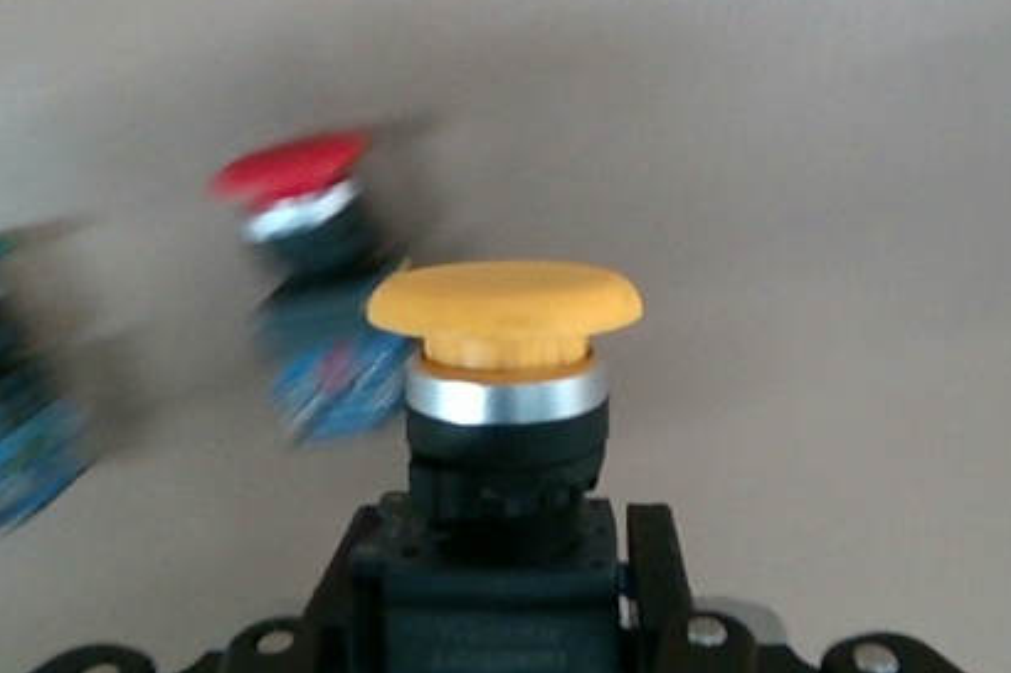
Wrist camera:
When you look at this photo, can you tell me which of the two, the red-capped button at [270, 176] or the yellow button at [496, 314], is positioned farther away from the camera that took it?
red-capped button

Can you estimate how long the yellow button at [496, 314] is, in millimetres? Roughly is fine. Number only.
40

